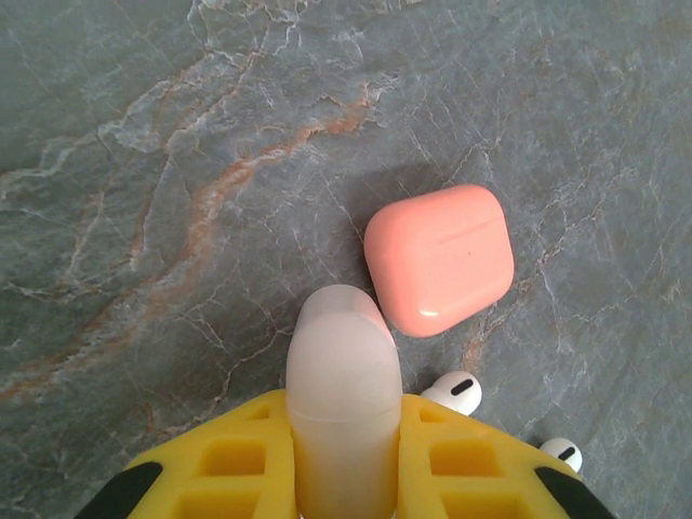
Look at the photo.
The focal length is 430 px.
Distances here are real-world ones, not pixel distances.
the spot at (115, 328) / the spot at (551, 469) distance:
0.09 metres
depth at the spot at (320, 247):
0.13 metres
camera range to the spot at (115, 328):
0.10 metres
additional distance the spot at (264, 284) beyond the spot at (551, 469):
0.06 metres
depth reading for the spot at (676, 473):
0.26 metres
nearer the camera, the spot at (147, 204) or the spot at (573, 463):
the spot at (147, 204)
